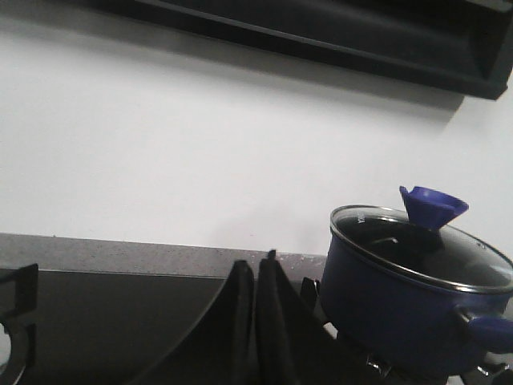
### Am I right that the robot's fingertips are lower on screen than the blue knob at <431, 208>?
yes

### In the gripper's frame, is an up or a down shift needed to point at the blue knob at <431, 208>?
down

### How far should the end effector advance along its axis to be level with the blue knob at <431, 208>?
approximately 8 inches

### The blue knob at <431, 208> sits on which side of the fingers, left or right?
right

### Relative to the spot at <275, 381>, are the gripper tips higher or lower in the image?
higher

